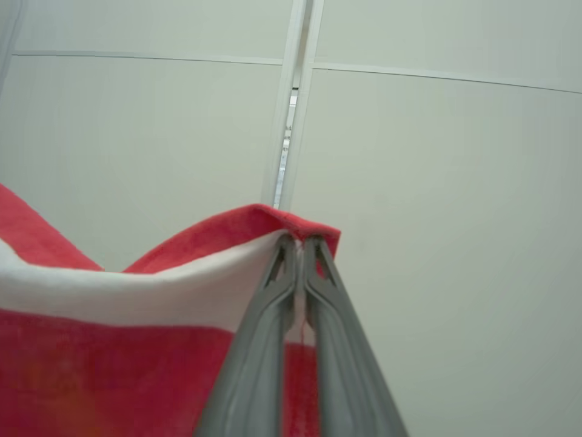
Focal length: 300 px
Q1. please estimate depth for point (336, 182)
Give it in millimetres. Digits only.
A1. 836

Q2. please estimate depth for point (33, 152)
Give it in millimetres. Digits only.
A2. 904

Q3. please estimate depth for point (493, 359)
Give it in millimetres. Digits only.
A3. 717

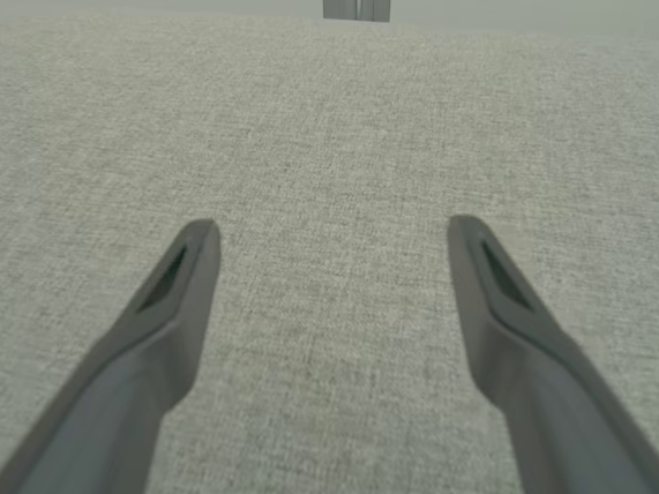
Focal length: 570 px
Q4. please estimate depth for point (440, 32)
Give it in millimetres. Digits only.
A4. 289

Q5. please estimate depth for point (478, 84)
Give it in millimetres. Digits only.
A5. 241

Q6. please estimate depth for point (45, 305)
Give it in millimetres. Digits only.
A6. 152

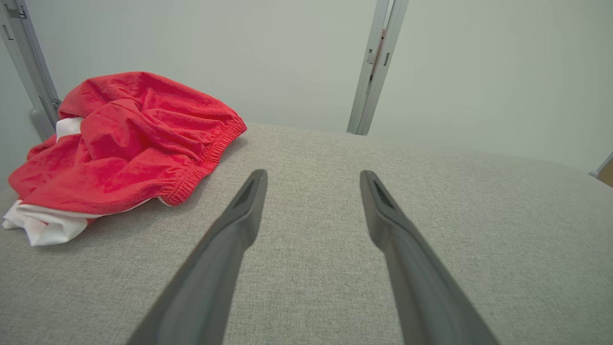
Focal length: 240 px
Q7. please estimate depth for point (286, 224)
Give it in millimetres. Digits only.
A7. 247

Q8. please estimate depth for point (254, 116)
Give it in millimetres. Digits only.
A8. 766

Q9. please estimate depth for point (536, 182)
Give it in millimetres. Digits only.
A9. 406

